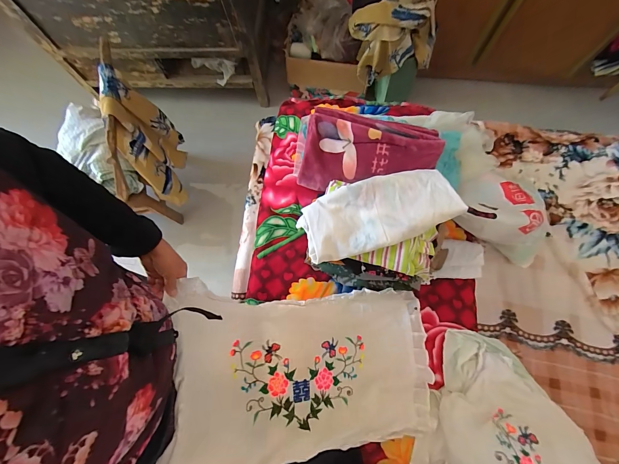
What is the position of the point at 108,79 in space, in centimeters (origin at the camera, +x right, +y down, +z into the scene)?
(-61.9, -47.1, 92.2)

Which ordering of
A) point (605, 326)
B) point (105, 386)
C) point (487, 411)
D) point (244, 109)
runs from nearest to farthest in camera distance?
point (105, 386) < point (487, 411) < point (605, 326) < point (244, 109)

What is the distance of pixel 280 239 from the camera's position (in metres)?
0.87

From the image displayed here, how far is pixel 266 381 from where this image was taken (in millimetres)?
655

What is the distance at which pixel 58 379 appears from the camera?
231 mm

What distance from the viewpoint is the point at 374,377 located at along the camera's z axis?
0.74 m

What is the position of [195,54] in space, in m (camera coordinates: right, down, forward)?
(-0.507, -0.795, 1.335)

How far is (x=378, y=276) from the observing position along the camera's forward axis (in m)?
0.74

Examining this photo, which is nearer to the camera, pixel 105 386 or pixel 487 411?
pixel 105 386

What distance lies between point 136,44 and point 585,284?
1.87 metres

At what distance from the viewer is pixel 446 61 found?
1408mm

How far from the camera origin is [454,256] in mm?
805

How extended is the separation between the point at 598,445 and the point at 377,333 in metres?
0.63

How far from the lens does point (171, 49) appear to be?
1326 millimetres

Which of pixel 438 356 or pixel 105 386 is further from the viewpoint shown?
pixel 438 356

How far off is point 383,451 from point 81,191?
829 mm

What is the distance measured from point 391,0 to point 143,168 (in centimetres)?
107.3

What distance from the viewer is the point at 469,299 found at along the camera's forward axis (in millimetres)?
819

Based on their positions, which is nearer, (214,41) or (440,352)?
(440,352)

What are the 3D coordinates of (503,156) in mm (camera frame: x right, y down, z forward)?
(615, -238, 948)

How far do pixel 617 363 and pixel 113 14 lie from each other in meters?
2.07

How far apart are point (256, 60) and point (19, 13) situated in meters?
0.94

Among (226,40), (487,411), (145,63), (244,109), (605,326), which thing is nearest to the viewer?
(487,411)
